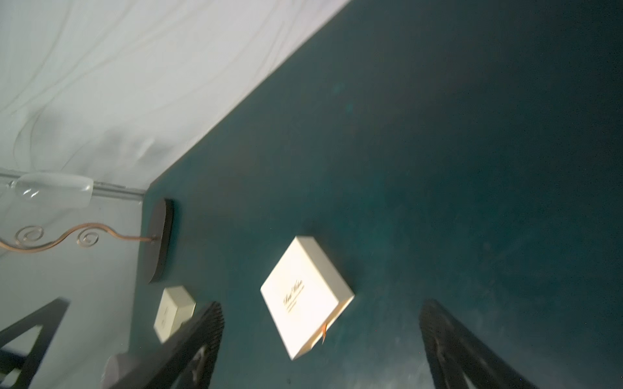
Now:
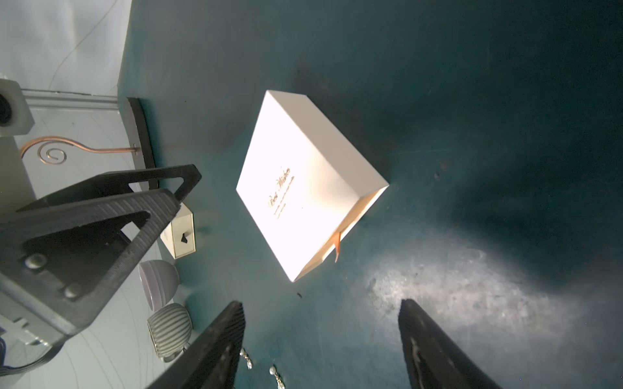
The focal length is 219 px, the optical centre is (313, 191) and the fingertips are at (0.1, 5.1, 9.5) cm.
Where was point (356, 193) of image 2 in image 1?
[337, 300]
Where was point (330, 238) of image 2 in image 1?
[320, 327]
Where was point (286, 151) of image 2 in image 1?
[301, 271]
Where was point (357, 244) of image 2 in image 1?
[336, 334]
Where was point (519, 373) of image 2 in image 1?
out of view
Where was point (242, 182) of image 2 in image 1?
[266, 284]
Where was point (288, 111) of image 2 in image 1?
[305, 249]
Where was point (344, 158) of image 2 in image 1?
[332, 278]
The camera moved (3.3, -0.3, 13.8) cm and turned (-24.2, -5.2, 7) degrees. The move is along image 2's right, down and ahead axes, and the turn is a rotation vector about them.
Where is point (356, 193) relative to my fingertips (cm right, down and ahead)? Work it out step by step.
Match in image 1: (337, 300)
Lens distortion: small
With the camera's turn undone = (337, 300) rotated by (24.2, 5.2, -7) degrees = (361, 196)
Shift in x = 361 - 356 = 5 px, too small to triangulate
Estimated depth ≈ 11.2 cm
Right of the camera = (x - centre x) * depth / focal length = (356 - 313) * 11.2 / 219 = 2.2 cm
Down from the camera = (y - centre y) * depth / focal length = (193 - 191) * 11.2 / 219 = 0.1 cm
Offset = (right, down, depth) - fingertips = (2.2, 0.1, 11.2) - (0.1, 5.1, 9.5) = (2.1, -5.0, 1.7) cm
Between the fingers? no
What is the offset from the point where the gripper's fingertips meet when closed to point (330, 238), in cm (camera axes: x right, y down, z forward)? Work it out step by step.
Match in image 1: (320, 327)
Lens distortion: small, but non-square pixels can throw off triangulation
Estimated depth ≈ 13.6 cm
Right of the camera ≈ 1.0 cm
Down from the camera ≈ 2.7 cm
Offset = (right, down, depth) - fingertips = (1.0, 2.7, 13.6) - (0.1, 5.1, 9.5) = (0.9, -2.4, 4.1) cm
Between the fingers? no
